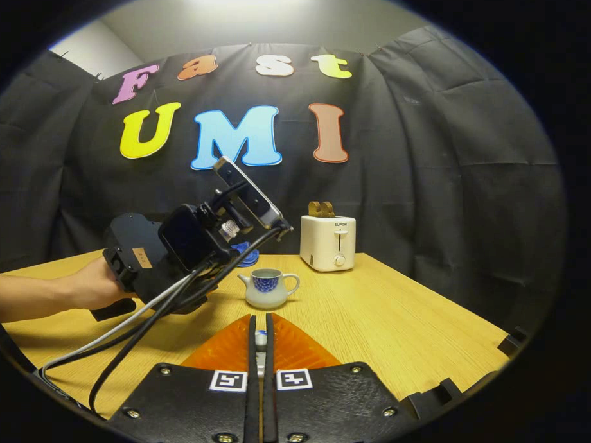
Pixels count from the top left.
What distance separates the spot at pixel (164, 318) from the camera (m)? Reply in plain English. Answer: Looking through the camera, the spot at pixel (164, 318) is about 0.259 meters away.
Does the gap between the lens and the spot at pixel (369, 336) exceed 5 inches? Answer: yes
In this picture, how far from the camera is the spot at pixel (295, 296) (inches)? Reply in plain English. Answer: In camera coordinates, the spot at pixel (295, 296) has a depth of 15.5 inches.
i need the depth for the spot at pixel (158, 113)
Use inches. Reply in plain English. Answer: In camera coordinates, the spot at pixel (158, 113) has a depth of 25.7 inches.
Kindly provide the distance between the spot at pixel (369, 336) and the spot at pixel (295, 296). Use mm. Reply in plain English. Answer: In the real scene, the spot at pixel (369, 336) and the spot at pixel (295, 296) are separated by 190 millimeters, point to point.
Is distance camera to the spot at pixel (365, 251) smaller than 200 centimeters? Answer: yes
